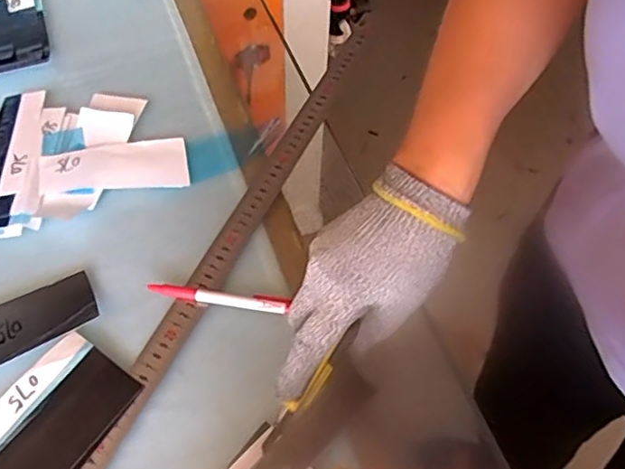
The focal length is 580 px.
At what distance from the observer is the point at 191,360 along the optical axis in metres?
0.443

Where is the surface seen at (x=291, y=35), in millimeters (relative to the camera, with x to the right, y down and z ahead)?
(-36, -304, 921)

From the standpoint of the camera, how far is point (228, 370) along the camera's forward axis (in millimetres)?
439

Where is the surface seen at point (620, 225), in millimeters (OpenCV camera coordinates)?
(194, -5, 400)

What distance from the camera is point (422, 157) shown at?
0.366 metres

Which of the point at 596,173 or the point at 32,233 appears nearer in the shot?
the point at 596,173

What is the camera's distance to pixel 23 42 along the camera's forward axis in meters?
0.615

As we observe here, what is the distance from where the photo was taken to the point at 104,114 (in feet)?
1.870

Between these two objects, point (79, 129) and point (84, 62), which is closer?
point (79, 129)

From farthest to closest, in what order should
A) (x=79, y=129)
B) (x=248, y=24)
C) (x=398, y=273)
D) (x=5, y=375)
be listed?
(x=248, y=24), (x=79, y=129), (x=5, y=375), (x=398, y=273)

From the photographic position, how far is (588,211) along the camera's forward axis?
0.431m

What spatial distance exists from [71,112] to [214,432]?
1.161 ft

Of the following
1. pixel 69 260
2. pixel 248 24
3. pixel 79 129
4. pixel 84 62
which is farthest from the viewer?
pixel 248 24

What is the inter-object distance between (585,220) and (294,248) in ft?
0.706

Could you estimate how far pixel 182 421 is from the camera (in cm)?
42.0

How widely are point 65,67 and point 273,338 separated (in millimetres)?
388

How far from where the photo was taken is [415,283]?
355 mm

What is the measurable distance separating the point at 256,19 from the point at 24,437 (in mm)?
687

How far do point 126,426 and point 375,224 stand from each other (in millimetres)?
233

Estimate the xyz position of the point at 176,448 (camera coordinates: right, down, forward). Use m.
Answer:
(-0.099, 0.156, 0.409)

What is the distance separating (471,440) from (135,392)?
801mm

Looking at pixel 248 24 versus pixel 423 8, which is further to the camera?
pixel 423 8

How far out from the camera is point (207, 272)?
0.481 meters
